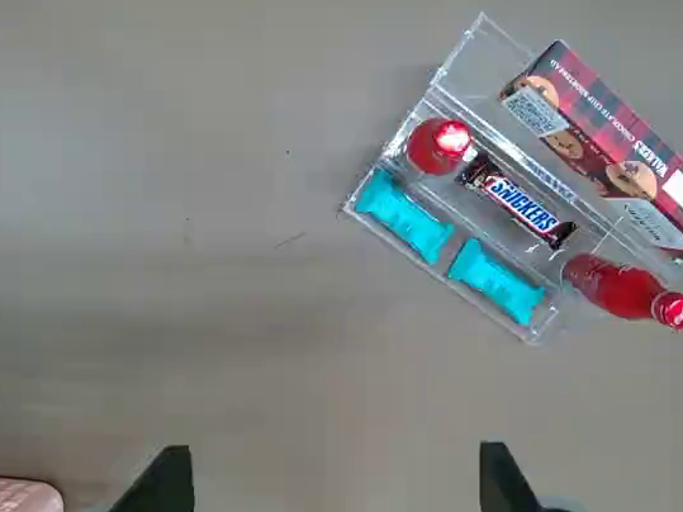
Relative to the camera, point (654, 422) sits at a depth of 661 mm.
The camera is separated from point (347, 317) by 655 mm.
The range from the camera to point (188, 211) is 642 mm.
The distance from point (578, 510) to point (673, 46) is 644 mm.
